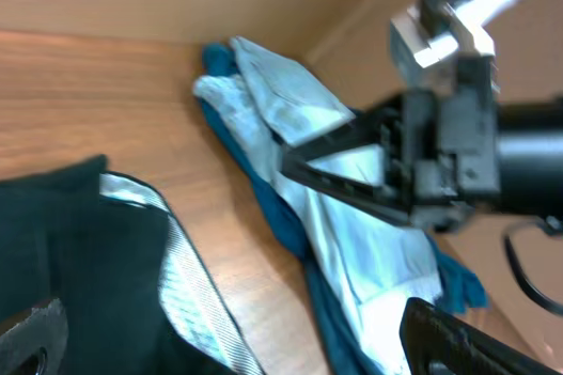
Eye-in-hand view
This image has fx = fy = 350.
Q: Work out how far left or right the black fabric at x=18, y=241 is from the claw. Answer in a sentence.
A: The sideways correction needed to align the end effector with the black fabric at x=18, y=241 is 13.1cm to the left.
Q: How far must the end effector move forward until its tips are level with the black fabric at x=18, y=241? Answer in a sentence.
A: Ignoring sideways offset, the black fabric at x=18, y=241 is ahead of the fingertips along the gripper's pointing direction by 10.1cm.
